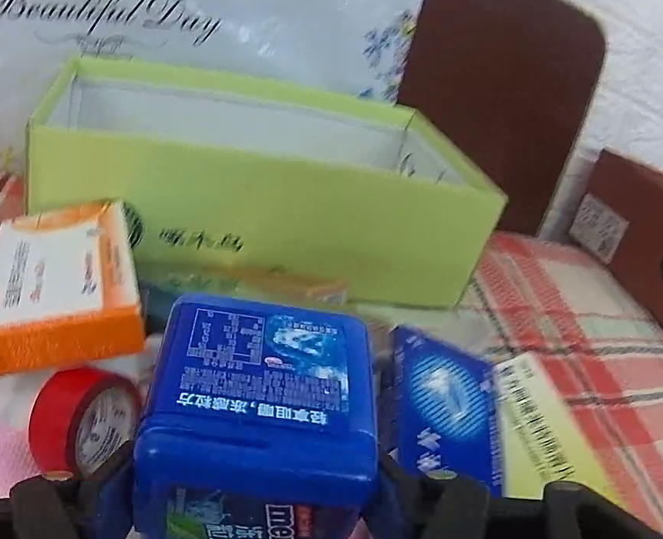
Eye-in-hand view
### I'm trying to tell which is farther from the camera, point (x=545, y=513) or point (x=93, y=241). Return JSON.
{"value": "point (x=93, y=241)"}

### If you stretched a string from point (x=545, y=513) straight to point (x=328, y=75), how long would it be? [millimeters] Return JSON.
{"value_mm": 402}

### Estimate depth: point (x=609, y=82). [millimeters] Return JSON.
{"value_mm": 544}

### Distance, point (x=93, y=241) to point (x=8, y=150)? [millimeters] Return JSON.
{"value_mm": 230}

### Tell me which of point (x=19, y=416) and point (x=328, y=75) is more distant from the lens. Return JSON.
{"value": "point (x=328, y=75)"}

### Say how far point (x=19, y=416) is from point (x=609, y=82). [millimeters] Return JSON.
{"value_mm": 607}

